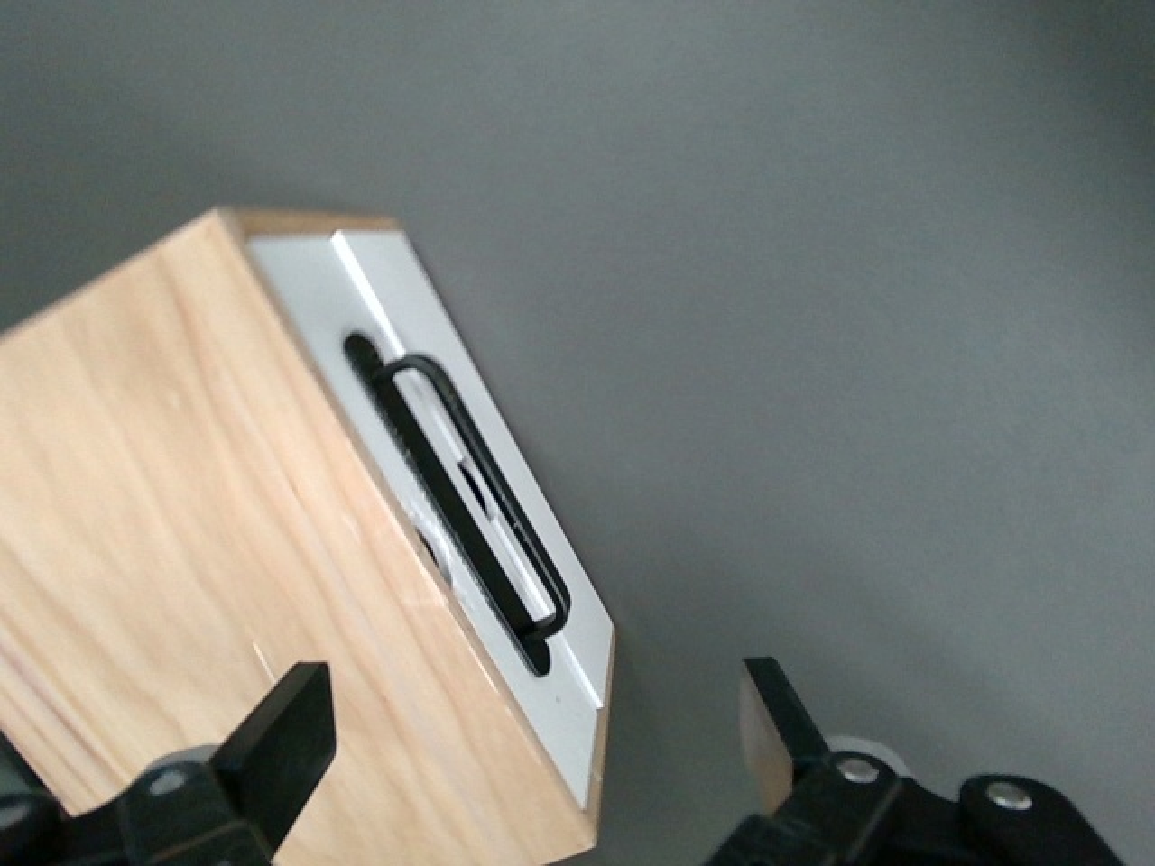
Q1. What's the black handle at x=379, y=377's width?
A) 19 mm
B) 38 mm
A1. B)

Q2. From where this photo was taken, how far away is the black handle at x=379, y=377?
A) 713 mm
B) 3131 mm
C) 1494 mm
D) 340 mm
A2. D)

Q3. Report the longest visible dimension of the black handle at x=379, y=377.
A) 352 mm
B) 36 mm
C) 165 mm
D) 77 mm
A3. C)

